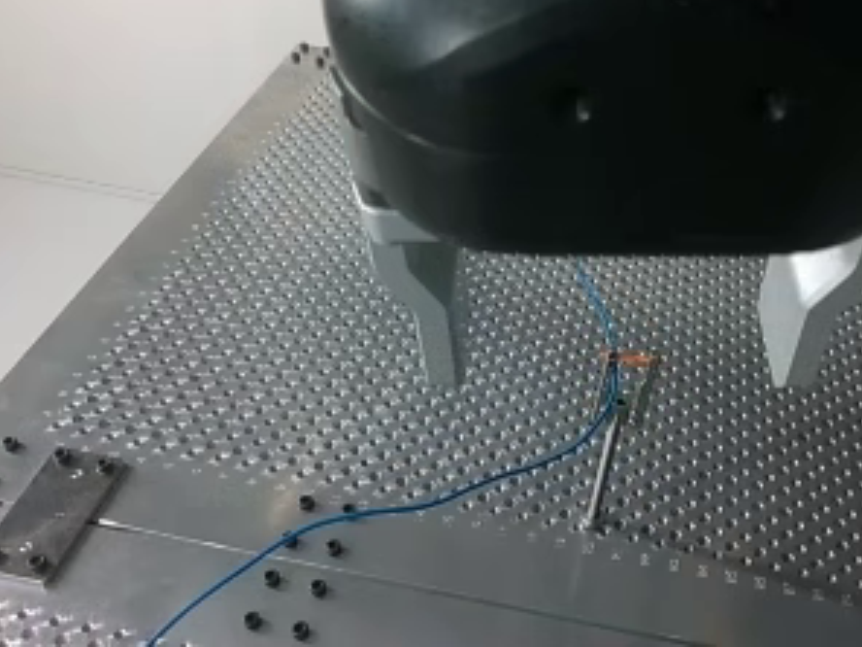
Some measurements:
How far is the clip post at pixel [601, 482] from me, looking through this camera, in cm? The camera is 60.2 centimeters from the clip post at pixel [601, 482].
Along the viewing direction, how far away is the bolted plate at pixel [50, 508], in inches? Around 22.9 inches.
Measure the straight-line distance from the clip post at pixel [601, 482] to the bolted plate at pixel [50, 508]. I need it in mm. I get 363 millimeters.
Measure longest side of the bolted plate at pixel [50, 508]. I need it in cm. close to 9.4 centimeters
